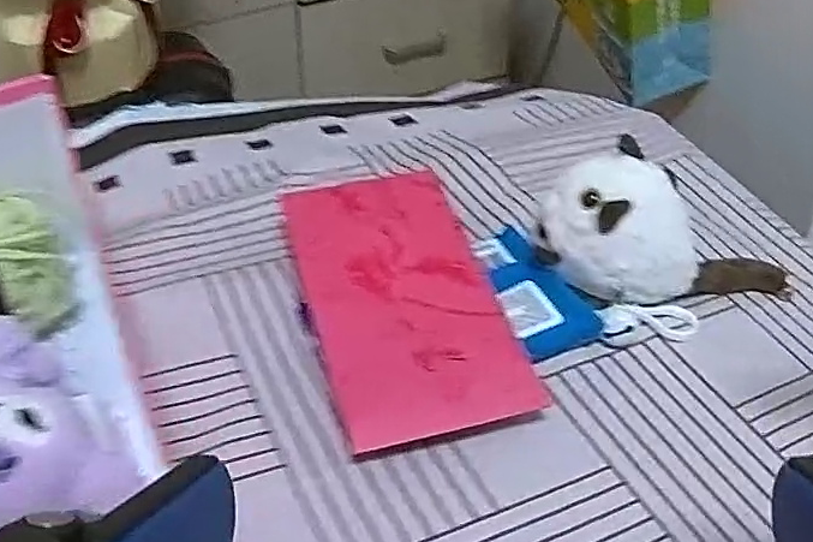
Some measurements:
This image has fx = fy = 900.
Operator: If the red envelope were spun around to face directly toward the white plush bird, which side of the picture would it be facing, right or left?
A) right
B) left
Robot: A) right
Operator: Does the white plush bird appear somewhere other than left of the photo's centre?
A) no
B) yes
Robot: B) yes
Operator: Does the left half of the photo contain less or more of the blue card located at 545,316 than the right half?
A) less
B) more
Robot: A) less
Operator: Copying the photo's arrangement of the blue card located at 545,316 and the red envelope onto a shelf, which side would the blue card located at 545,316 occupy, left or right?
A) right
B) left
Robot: A) right
